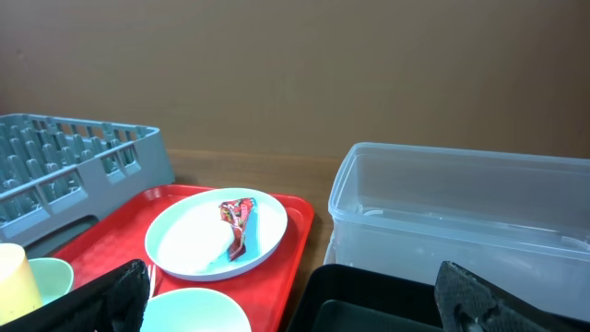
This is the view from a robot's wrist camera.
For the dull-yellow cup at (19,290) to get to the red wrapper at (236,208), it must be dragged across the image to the right.
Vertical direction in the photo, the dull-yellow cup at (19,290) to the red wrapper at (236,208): up.
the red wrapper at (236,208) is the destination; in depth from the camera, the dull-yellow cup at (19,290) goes farther
